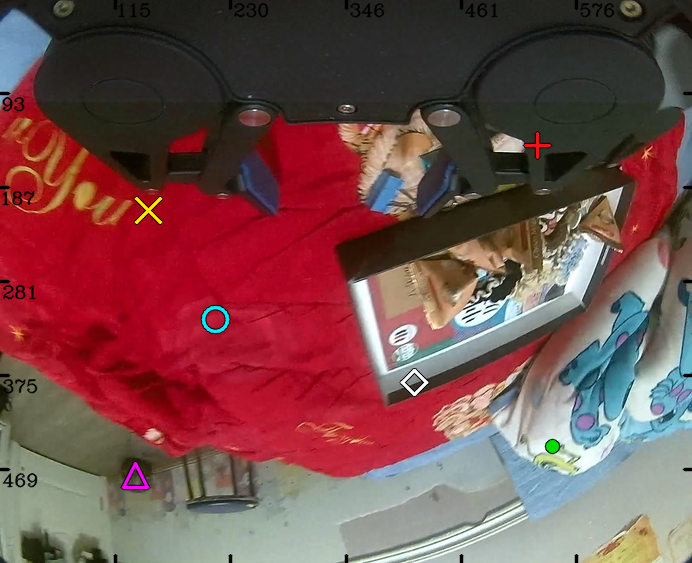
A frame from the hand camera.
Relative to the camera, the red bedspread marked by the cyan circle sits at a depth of 23.5 cm.
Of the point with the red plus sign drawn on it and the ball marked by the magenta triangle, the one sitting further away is the ball marked by the magenta triangle.
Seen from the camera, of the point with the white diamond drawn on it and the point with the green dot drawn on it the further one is the point with the green dot drawn on it.
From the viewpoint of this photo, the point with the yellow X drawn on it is 15.7 cm away.
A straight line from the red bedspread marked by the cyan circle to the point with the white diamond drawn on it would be 24.3 cm long.
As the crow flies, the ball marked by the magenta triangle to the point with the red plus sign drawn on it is 230.1 cm.
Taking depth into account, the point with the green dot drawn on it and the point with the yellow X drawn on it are 65.9 cm apart.
